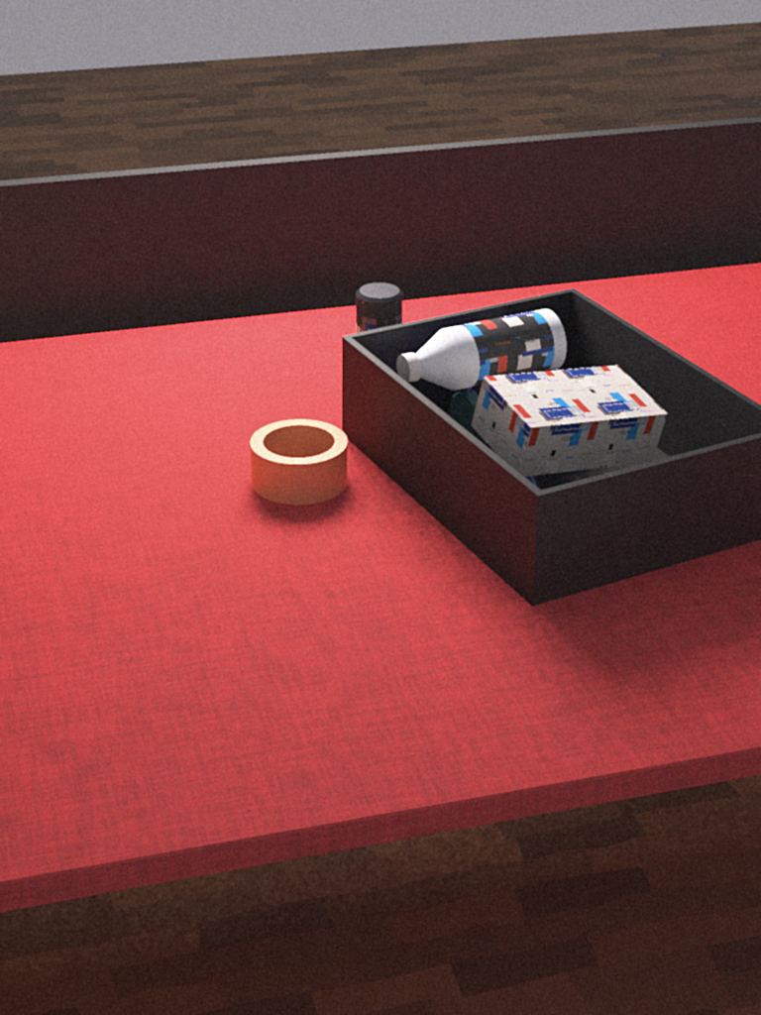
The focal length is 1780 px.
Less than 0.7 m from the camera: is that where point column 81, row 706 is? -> no
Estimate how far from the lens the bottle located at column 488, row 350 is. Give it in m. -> 1.88 m
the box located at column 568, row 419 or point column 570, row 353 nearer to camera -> the box located at column 568, row 419
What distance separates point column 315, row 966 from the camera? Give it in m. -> 2.39 m
